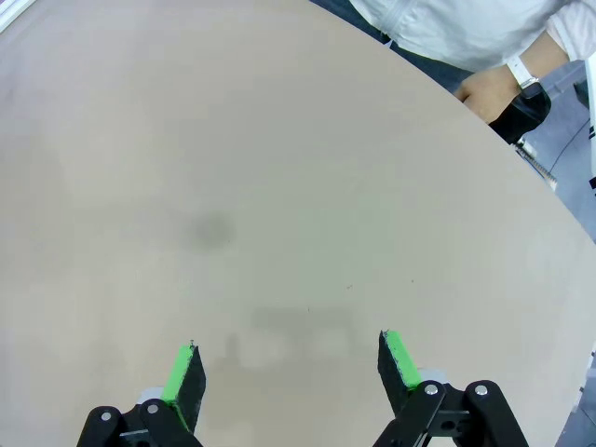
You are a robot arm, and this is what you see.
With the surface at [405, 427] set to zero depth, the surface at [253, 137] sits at 0.185 metres.
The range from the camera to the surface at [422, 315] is 0.269 metres.
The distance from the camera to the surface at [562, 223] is 0.309 metres.
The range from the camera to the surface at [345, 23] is 0.290 metres.
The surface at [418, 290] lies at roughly 0.271 metres from the camera.
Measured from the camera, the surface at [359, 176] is 0.273 metres away.
